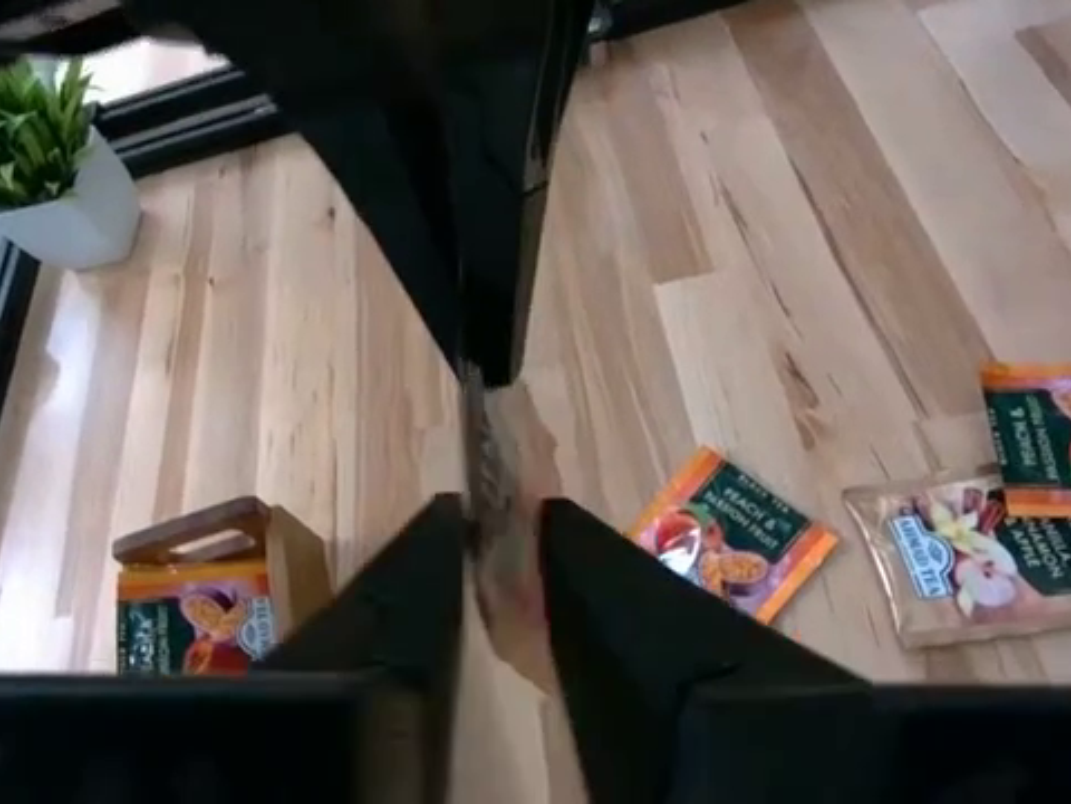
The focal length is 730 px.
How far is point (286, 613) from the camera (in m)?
0.29
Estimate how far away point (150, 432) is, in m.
0.42
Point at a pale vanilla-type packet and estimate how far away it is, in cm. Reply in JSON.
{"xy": [991, 572], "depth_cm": 26.7}
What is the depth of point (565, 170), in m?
0.43
